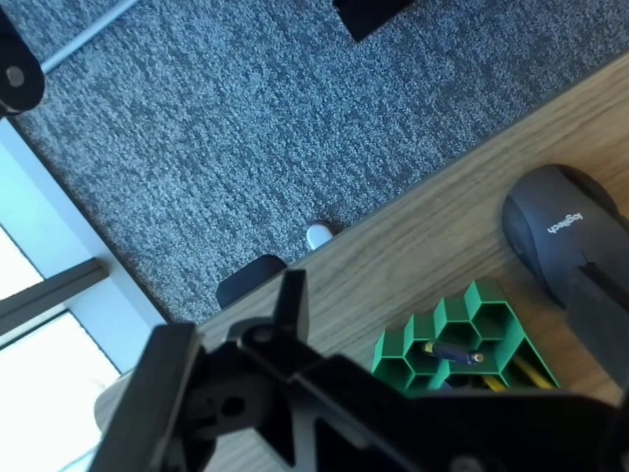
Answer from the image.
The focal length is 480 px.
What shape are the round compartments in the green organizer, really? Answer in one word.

Hexagonal

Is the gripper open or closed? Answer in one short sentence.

The gripper looks open, with its dark parts spread apart at the bottom and right of the view.

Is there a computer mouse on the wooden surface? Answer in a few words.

Yes, there is.

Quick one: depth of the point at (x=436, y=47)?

Estimated at 97.5 cm.

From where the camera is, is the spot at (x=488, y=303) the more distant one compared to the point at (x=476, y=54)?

No.

